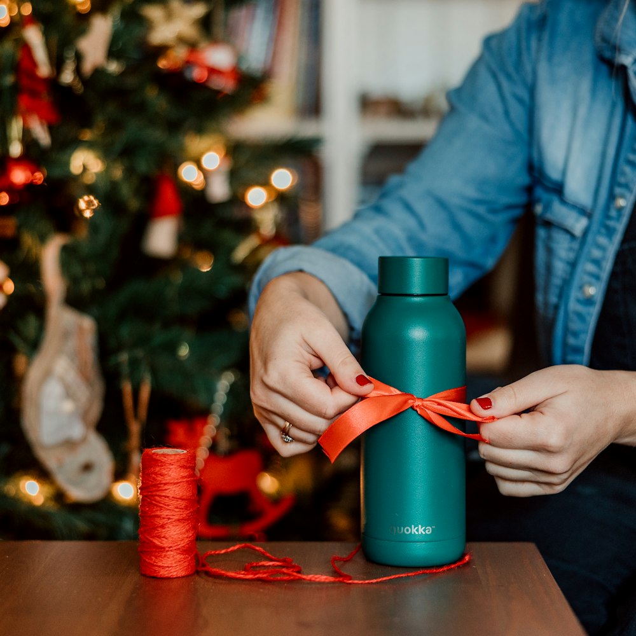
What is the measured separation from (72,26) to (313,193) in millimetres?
949

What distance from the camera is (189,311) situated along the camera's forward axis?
1.34 m

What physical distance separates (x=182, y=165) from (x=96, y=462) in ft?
1.79

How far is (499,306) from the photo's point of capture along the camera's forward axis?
230 cm

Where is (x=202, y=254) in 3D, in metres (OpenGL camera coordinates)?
(-0.22, 0.12, -1.46)

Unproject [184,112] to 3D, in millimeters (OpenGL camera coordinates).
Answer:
(-245, 378, -1441)

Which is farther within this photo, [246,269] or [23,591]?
[246,269]

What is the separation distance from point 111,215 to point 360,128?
3.29 feet

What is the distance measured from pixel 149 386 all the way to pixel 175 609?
2.48 ft

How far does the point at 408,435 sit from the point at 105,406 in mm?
867

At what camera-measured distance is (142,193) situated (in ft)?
4.55

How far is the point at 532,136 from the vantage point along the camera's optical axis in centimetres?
105

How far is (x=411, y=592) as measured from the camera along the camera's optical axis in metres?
0.63

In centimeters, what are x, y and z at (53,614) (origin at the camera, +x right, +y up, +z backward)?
(-20, -22, -59)

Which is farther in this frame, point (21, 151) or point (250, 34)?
point (250, 34)

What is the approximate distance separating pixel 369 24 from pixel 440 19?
7.9 inches

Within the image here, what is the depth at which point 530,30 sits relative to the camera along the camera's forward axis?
106 cm

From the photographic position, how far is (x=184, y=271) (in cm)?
133

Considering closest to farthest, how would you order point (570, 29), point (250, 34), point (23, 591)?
point (23, 591)
point (570, 29)
point (250, 34)

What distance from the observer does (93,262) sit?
1266 mm

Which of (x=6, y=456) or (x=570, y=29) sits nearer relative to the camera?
(x=570, y=29)

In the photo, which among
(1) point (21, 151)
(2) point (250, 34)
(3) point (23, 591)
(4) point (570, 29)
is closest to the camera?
(3) point (23, 591)

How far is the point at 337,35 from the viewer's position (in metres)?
2.07
